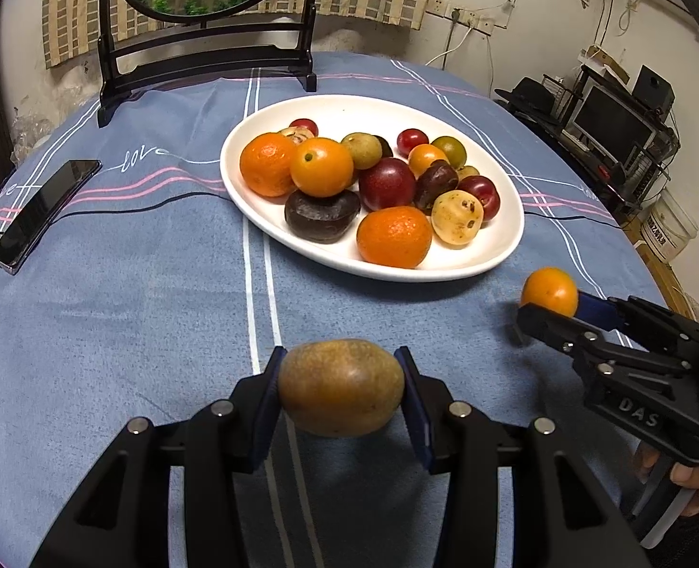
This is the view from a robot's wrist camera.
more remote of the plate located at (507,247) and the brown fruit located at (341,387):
the plate
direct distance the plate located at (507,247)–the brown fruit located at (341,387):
16 cm
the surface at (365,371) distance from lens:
9 cm
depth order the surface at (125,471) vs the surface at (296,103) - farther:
the surface at (296,103)
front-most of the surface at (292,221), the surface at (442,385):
the surface at (442,385)
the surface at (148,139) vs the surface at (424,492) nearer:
the surface at (424,492)
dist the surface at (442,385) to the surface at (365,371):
3 cm
